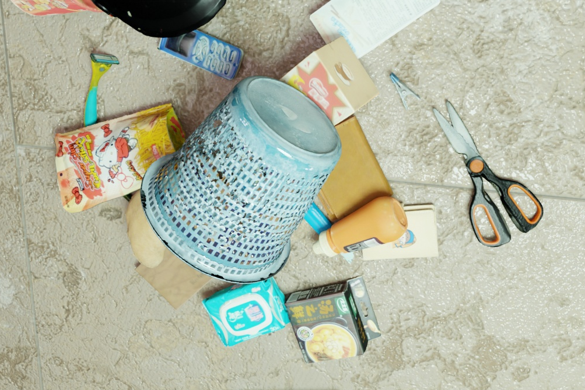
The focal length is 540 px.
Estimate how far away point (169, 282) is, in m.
0.880
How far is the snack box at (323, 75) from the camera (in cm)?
72.5
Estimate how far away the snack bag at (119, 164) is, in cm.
81.3
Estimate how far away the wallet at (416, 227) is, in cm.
81.1
